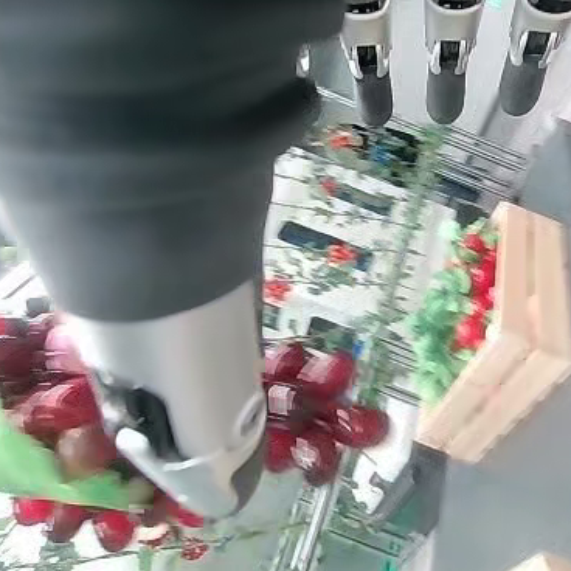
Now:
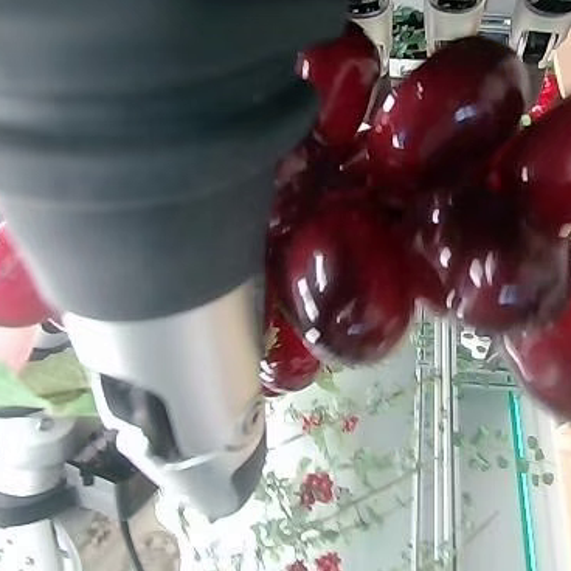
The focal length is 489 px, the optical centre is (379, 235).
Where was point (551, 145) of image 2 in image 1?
moved
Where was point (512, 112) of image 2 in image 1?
moved
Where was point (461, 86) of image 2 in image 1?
moved
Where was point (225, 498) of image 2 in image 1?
on the gripper
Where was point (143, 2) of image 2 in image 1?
on the gripper
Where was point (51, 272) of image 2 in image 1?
on the gripper
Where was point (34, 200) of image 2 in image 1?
on the gripper
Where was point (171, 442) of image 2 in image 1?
on the gripper
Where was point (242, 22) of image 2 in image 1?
on the gripper
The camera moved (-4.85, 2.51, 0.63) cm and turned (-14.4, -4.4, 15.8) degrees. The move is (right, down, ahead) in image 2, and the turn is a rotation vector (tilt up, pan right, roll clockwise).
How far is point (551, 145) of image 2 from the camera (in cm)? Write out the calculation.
In image 1: it moved, so can't triangulate
Depth: about 9.0 cm
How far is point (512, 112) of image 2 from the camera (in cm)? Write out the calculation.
In image 1: it moved, so can't triangulate
Depth: about 9.6 cm
